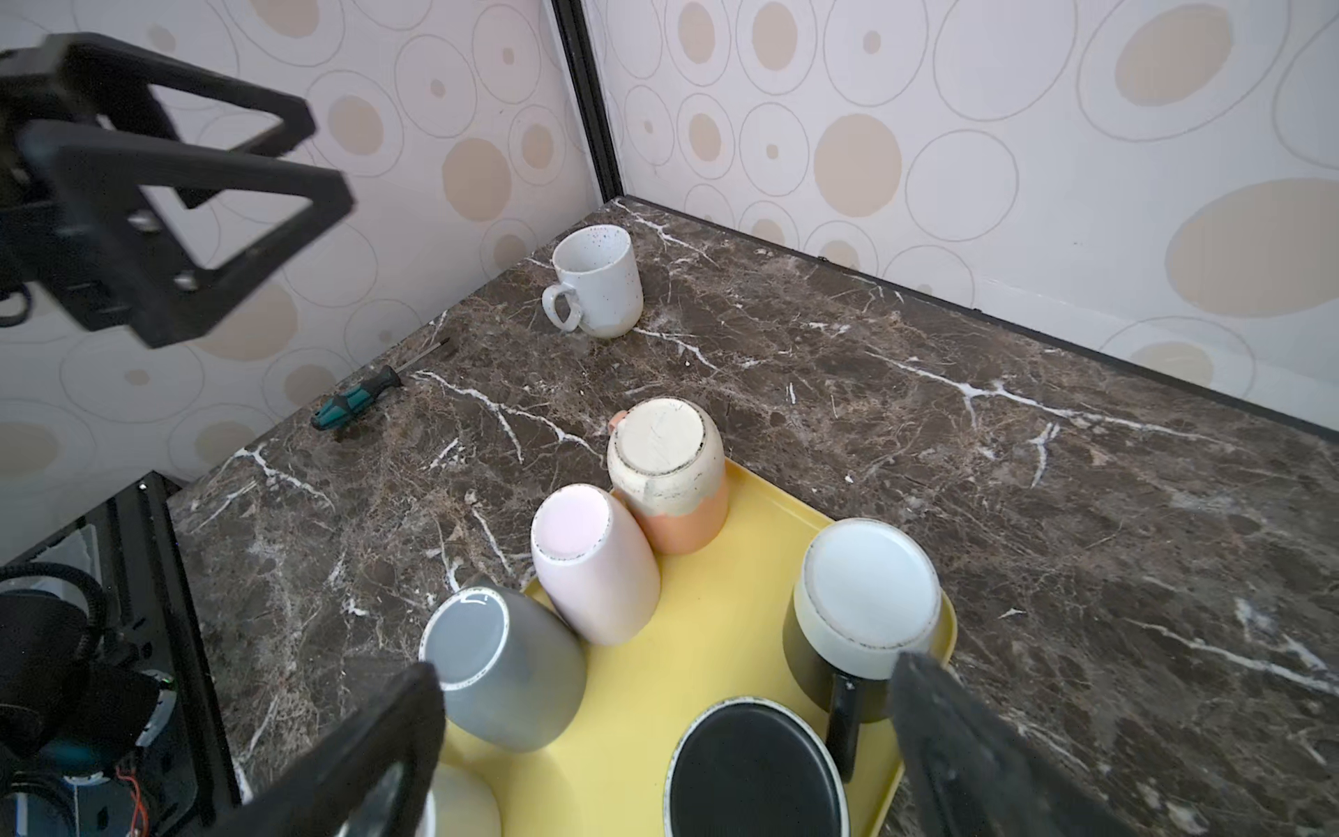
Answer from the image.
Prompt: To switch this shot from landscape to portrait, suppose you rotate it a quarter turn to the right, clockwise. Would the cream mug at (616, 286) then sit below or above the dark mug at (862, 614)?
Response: above

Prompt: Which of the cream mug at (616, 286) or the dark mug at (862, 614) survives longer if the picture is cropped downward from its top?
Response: the dark mug

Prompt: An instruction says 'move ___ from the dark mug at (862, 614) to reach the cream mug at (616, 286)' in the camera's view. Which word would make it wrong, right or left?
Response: right

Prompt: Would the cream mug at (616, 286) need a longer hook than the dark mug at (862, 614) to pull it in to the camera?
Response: yes

